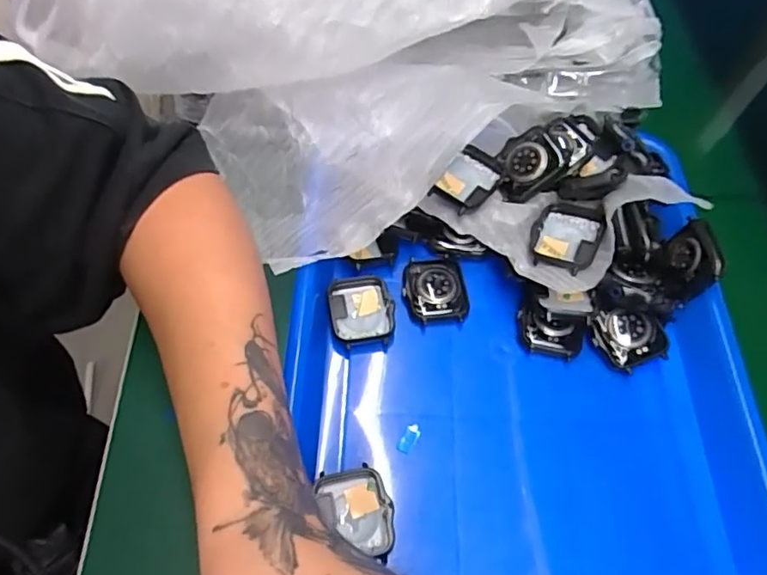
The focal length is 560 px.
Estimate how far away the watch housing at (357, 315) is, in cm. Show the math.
Edge pixels: (360, 276), (360, 345)
Actual size ≈ 4.2 cm
Size in pixels = 345 - 276 = 69 px
Distance from the camera = focal length × actual size / size in pixels = 560 × 4.2 / 69 = 34.1 cm
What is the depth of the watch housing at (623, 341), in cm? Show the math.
Edge pixels: (589, 341), (668, 341)
Actual size ≈ 4.6 cm
Size in pixels = 668 - 589 = 79 px
Distance from the camera = focal length × actual size / size in pixels = 560 × 4.6 / 79 = 32.6 cm
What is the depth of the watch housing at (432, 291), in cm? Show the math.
Edge pixels: (437, 258), (437, 323)
Actual size ≈ 4.1 cm
Size in pixels = 323 - 258 = 65 px
Distance from the camera = focal length × actual size / size in pixels = 560 × 4.1 / 65 = 35.3 cm
